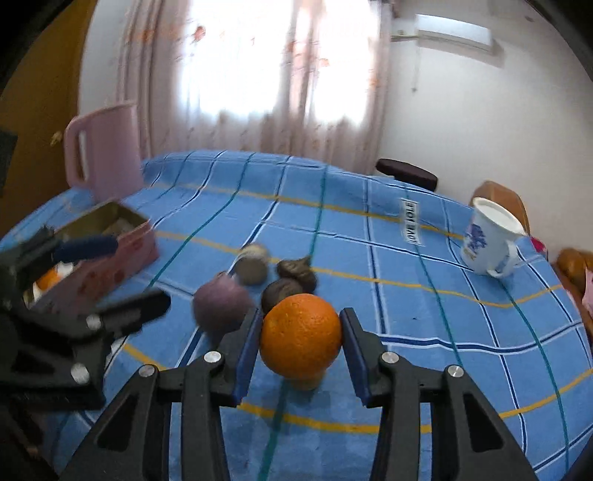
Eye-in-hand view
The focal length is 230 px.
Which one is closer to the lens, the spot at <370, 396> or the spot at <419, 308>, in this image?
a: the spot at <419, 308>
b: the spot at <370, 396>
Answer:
b
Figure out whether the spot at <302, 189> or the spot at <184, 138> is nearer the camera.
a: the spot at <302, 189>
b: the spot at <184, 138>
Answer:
a
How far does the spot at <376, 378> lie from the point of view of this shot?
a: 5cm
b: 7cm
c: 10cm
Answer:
b
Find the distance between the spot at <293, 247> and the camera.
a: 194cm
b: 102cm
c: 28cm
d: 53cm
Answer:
c
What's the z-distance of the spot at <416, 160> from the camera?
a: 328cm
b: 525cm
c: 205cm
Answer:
c
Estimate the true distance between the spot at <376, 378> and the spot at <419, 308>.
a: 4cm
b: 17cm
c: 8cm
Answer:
b
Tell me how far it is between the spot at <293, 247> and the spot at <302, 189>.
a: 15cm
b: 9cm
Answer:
a
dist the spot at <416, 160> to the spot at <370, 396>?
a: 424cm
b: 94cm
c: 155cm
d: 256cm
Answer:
d
